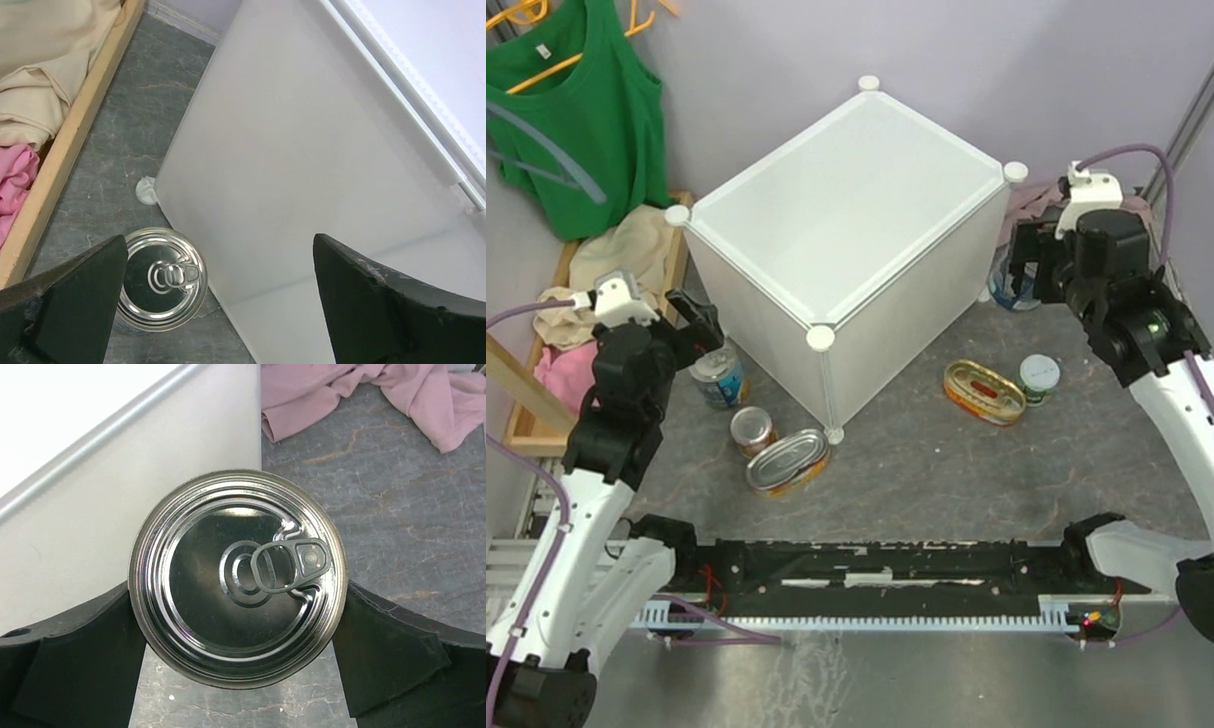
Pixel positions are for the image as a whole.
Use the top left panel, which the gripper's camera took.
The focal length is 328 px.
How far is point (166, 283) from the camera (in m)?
0.272
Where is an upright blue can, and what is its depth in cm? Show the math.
Pixel: (162, 279)
Edge pixels: (158, 332), (170, 229)
Apparent size = √((170 - 158)² + (332 - 229)²) = 104 px
Real size ≈ 8.4 cm
Distance from the camera = focal length · real size / apparent size = 328 · 8.4 / 104 = 26.5 cm
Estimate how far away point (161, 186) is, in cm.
37.5
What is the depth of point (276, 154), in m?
0.213
